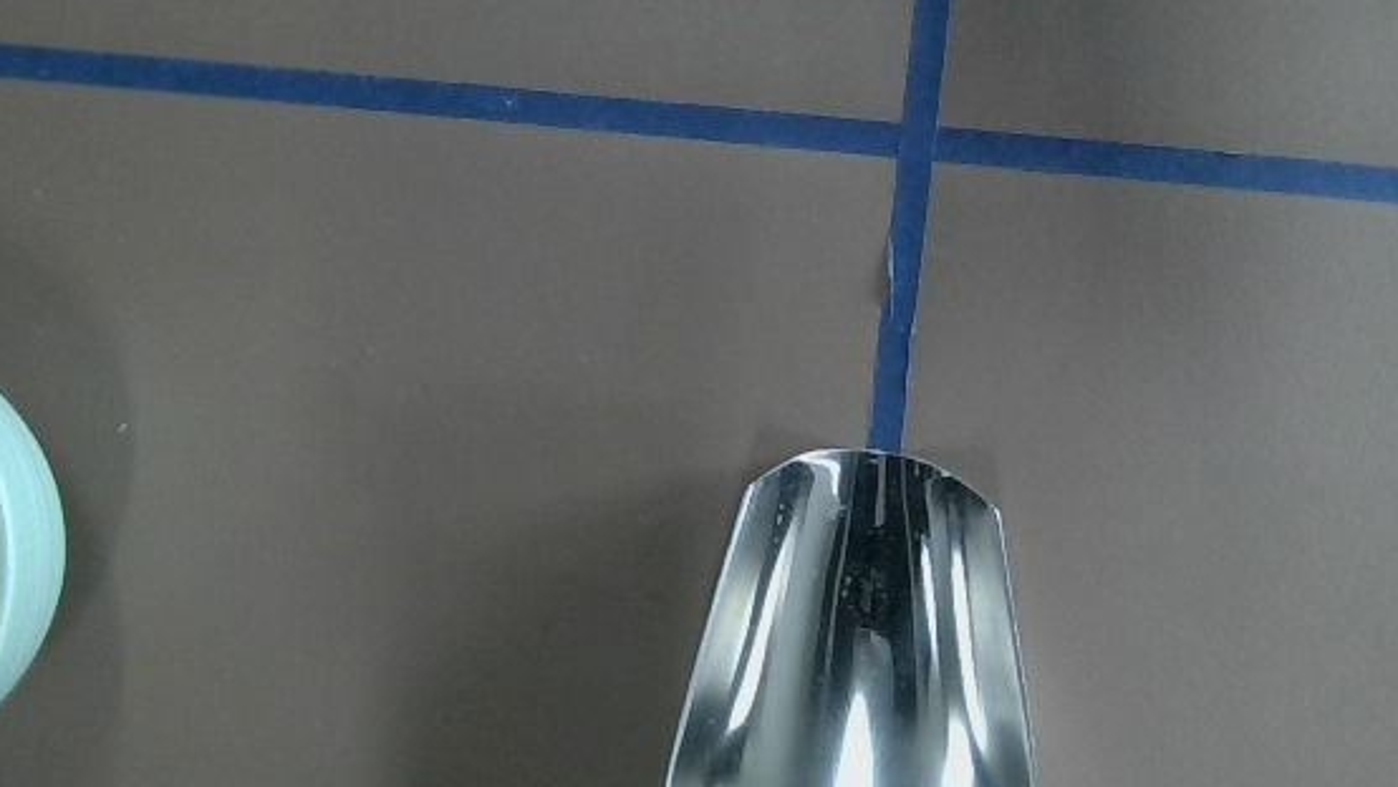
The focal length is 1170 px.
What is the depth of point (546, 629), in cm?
34.1
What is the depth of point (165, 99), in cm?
34.1
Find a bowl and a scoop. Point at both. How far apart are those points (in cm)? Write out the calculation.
Bowl: at (18, 548), depth ≈ 32.4 cm
Scoop: at (851, 763), depth ≈ 31.1 cm
Difference in the image plane ≈ 23.8 cm
Depth difference = 32.4 − 31.1 = 1.3 cm
Total distance = √(difference in the image plane² + depth difference²) = √(23.8² + 1.3²) = 23.8 cm
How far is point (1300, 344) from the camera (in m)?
0.331
